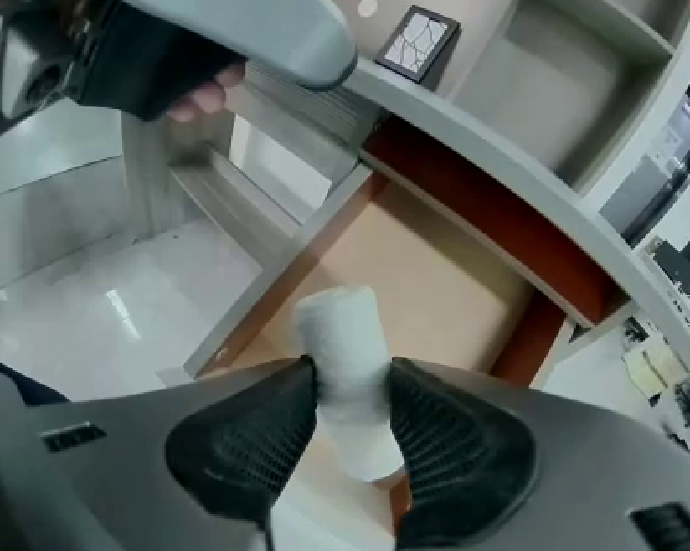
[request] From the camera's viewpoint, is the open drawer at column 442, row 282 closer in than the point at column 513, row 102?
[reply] Yes
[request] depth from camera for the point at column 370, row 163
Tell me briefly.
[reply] Close to 16.3cm.
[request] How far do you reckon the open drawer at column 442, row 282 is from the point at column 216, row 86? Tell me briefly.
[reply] Around 21.0cm, point to point.
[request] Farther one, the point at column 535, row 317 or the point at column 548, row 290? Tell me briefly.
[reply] The point at column 535, row 317 is the farther one.
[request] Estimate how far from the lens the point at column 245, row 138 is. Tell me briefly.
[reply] The point at column 245, row 138 sits about 72.5cm away.
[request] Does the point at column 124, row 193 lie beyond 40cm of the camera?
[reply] Yes
